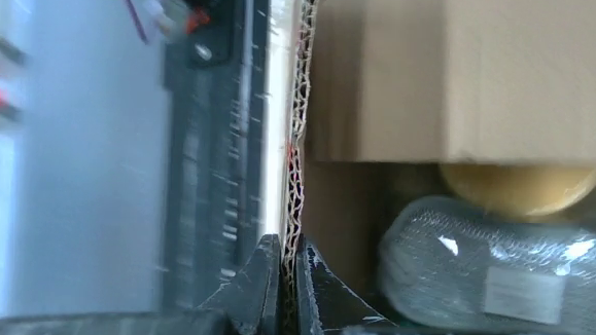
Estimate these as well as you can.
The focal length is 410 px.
the label at pixel [524, 295] how wide
1.2 inches
Measure how far the label at pixel [524, 295] and the box at pixel [478, 64] are from each other.
6.1 inches
The box at pixel [478, 64] and the label at pixel [524, 295]: which is further from the camera?
the label
